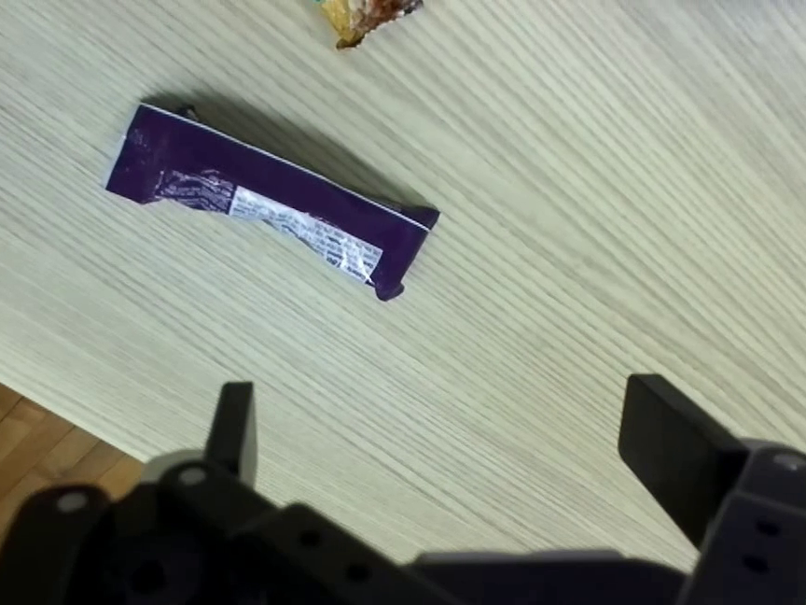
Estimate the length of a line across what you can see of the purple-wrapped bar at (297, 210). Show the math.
Actual span ≈ 13.4 cm
Opposite edges: (124, 141), (414, 257)
Span in pixels = √((414 − 124)² + (257 − 141)²) = 312 px
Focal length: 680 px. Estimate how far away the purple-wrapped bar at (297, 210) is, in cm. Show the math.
Distance from the camera = focal length × actual span / span in pixels = 680 × 13.4 / 312 = 29.2 cm
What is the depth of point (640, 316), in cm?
33.6
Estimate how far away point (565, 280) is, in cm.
32.9
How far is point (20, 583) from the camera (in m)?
0.091
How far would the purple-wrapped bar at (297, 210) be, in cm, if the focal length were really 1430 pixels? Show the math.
Distance from the camera = focal length × actual span / span in pixels = 1430 × 13.4 / 312 = 61.4 cm
